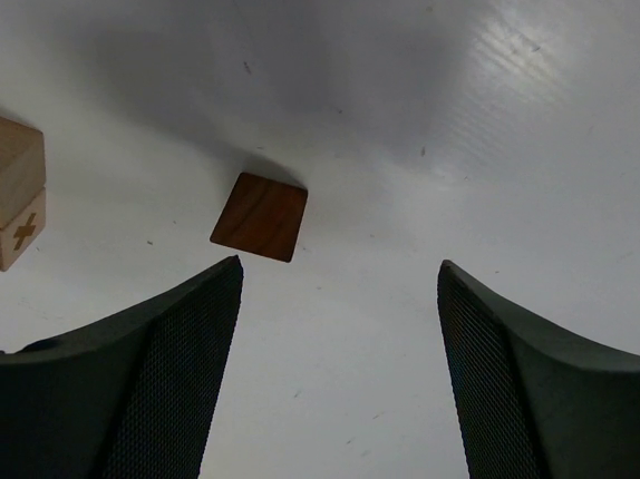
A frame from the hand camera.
Operator: From fingertips to the flat reddish-brown block, what's the distance? Use centimetres.
Robot: 4.0 cm
Operator: How far apart are the fingertips and the tower? Use centimetres.
Robot: 13.2 cm
